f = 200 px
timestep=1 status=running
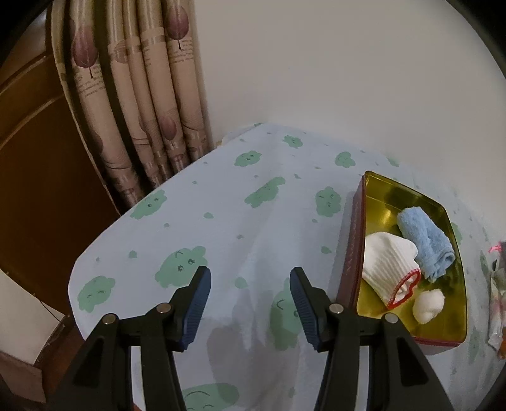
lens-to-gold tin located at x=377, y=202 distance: 11in
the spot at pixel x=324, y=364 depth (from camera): 5in
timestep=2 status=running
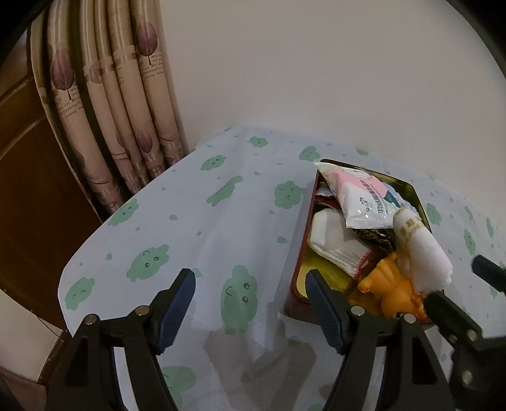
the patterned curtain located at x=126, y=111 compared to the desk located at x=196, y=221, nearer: The desk
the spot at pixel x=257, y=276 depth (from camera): 8in
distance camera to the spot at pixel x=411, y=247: 5in
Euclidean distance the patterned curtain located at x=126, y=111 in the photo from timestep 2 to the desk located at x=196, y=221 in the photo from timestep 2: 21in
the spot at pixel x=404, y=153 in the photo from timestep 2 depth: 14in
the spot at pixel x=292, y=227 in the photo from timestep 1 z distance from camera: 10in
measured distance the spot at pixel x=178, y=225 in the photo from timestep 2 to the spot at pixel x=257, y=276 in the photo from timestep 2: 5in
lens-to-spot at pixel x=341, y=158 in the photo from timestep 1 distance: 15in
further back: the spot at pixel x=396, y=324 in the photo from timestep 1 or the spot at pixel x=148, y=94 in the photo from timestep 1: The spot at pixel x=148, y=94 in the photo from timestep 1
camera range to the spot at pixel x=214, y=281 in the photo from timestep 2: 7in
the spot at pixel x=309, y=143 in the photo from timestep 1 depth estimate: 16in
